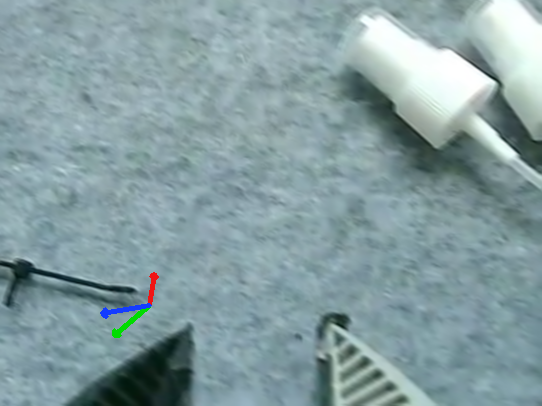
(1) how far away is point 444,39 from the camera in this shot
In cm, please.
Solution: 20.8
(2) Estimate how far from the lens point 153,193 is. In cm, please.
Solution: 19.3
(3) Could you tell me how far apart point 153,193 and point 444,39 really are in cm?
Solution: 10.0
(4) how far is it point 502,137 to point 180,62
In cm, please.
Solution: 10.0
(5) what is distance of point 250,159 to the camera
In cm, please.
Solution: 19.6
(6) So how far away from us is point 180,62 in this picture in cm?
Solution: 20.9
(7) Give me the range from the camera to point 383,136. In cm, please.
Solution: 19.7
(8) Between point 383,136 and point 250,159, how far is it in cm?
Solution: 4.0
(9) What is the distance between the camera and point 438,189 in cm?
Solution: 19.1
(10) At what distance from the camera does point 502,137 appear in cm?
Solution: 19.6
